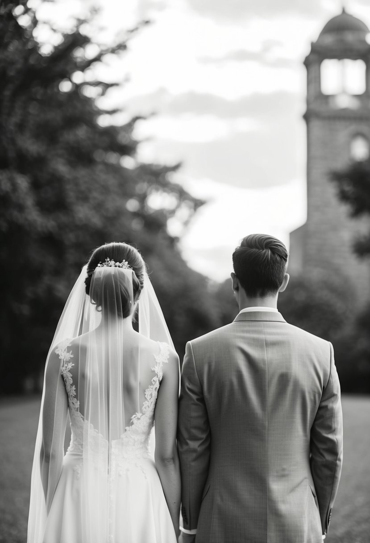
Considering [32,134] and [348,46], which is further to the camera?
[348,46]

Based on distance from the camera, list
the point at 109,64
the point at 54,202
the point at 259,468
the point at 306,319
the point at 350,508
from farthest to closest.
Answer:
1. the point at 306,319
2. the point at 54,202
3. the point at 109,64
4. the point at 350,508
5. the point at 259,468

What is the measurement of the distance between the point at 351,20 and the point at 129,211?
34.9m

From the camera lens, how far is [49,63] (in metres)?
10.6

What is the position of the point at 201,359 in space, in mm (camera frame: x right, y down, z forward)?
(87, 454, 3291)

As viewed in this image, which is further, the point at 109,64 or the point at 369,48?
the point at 369,48

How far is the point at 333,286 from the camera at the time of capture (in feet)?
134

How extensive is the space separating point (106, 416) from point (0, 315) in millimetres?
13532

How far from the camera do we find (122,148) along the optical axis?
19.1 meters

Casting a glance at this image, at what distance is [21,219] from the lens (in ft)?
37.8

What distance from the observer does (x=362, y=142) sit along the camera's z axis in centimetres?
4703

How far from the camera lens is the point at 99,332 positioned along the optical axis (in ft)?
11.6

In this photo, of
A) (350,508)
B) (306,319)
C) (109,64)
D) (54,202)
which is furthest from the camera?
(306,319)

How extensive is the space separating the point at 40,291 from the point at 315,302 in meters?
25.6

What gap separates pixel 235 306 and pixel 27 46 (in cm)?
3410

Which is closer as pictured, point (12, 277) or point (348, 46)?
point (12, 277)

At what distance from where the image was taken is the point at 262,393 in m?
3.19

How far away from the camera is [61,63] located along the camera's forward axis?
35.7 ft

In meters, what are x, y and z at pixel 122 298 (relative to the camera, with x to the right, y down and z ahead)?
(-0.35, 0.15, 3.56)

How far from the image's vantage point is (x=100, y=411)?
3.46 m

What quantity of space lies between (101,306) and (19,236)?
982cm

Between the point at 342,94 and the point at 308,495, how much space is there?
1849 inches

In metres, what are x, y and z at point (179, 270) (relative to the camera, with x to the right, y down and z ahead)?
(-0.28, -0.05, 30.58)
